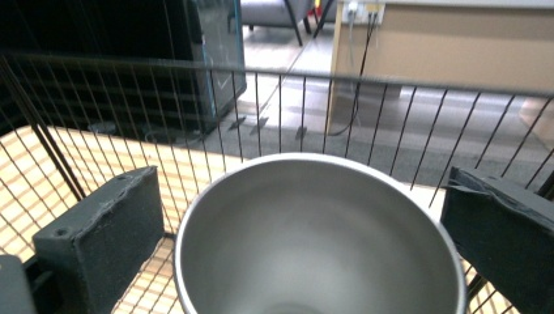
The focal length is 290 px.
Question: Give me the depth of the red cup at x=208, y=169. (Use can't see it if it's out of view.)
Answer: can't see it

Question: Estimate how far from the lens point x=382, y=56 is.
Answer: 49.8 in

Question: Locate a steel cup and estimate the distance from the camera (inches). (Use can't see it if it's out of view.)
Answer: x=314, y=261, 5.0 in

